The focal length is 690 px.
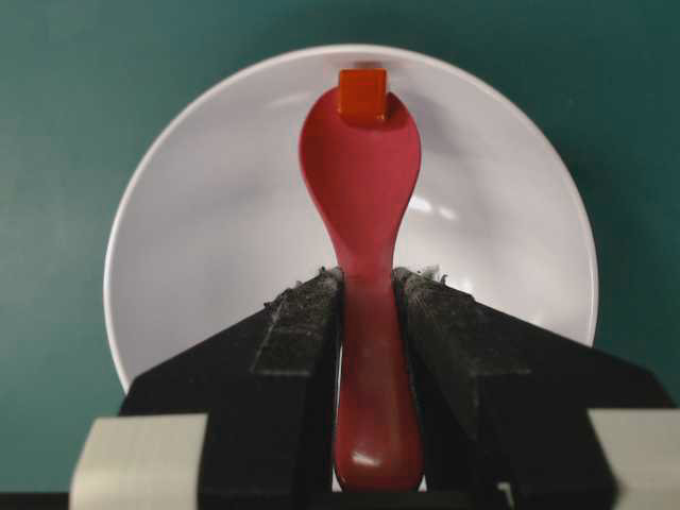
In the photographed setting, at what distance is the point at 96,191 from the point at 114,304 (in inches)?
3.69

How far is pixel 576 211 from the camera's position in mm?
211

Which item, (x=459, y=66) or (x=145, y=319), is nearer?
(x=145, y=319)

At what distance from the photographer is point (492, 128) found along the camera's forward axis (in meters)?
0.23

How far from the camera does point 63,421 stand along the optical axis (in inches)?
11.52

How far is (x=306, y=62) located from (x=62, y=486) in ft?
0.66

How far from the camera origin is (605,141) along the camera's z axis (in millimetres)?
277

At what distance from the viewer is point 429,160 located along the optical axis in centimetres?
25.6

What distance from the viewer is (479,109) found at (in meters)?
0.23

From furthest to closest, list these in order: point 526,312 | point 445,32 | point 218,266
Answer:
point 445,32 > point 218,266 > point 526,312

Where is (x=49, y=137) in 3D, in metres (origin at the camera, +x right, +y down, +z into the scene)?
(-0.128, -0.057, 0.309)

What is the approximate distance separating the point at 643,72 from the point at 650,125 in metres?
0.02

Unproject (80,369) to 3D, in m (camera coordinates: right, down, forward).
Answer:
(-0.109, 0.044, 0.294)

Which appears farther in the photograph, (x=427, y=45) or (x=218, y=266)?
(x=427, y=45)

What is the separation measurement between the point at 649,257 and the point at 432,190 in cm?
9.0

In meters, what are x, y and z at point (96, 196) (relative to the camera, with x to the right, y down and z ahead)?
(-0.105, -0.030, 0.303)

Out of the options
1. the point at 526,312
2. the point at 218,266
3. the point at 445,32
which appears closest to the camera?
the point at 526,312

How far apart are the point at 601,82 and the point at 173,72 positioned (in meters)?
0.18

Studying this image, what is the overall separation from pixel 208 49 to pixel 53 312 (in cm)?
13.3

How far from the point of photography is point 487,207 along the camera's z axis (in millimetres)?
247

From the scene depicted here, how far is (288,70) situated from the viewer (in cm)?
23.1

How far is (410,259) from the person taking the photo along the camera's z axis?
269mm
